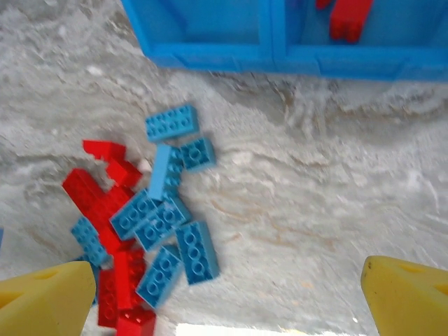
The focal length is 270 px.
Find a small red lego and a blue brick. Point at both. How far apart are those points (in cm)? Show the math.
Small red lego: at (136, 322), depth ~ 30.1 cm
Blue brick: at (178, 122), depth ~ 32.9 cm
Gap in the image plane ~ 23.1 cm
Depth gap = 32.9 - 30.1 = 2.8 cm
Straight-line distance = sqrt(gap in the image plane**2 + depth gap**2) = sqrt(23.1**2 + 2.8**2) = 23.3 cm
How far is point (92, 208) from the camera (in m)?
0.351
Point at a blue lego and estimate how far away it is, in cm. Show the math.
Pixel: (197, 250)
Edge pixels: (189, 223), (205, 280)
Size in pixels = sqrt((205 - 189)**2 + (280 - 223)**2) = 59 px
Real size ~ 6.3 cm
Depth = focal length * real size / size in pixels = 270 * 6.3 / 59 = 28.8 cm
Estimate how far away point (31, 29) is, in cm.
47.4
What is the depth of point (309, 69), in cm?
26.7
